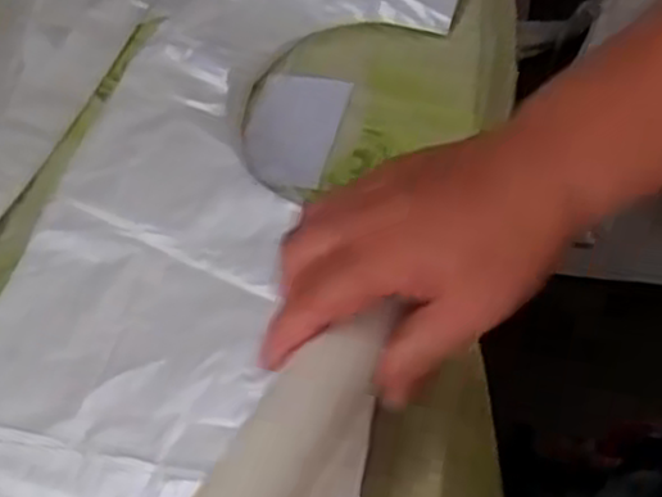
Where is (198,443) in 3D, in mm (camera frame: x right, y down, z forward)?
(-65, 96, 459)

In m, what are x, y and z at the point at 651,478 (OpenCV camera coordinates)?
(0.177, 0.127, 0.504)

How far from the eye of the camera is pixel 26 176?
586mm

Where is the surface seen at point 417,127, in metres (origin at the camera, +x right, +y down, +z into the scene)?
(0.054, -0.075, 0.575)

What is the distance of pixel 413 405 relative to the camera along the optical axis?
463 millimetres

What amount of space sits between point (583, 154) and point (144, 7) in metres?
0.399

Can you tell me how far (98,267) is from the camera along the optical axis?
20.73 inches

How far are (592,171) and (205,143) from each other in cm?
26.1

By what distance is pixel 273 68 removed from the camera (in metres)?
0.617

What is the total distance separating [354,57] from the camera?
0.611m

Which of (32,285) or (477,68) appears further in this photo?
(477,68)

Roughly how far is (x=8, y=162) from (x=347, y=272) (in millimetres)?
293

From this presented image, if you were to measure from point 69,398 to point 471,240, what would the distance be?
229mm

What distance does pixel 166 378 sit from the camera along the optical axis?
1.582 ft

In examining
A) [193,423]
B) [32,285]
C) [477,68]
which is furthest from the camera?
[477,68]

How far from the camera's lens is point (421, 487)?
44.2 centimetres

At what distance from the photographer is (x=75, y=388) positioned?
48.3 cm

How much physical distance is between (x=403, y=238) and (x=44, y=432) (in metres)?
0.217

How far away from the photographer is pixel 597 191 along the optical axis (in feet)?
1.249

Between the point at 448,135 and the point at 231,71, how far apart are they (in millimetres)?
144

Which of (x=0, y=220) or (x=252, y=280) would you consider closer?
(x=252, y=280)

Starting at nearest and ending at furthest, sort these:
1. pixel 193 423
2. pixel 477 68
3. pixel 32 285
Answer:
1. pixel 193 423
2. pixel 32 285
3. pixel 477 68
